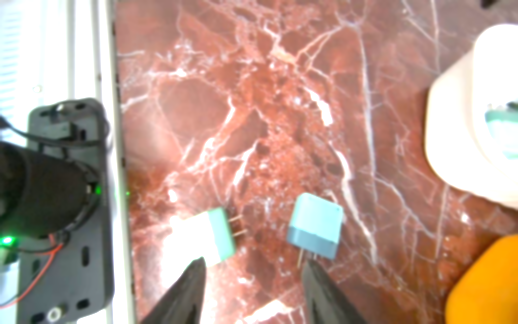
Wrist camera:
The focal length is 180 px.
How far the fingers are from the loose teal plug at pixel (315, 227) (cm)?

About 8.6 centimeters.

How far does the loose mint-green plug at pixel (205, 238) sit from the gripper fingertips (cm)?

About 7.3 centimeters.

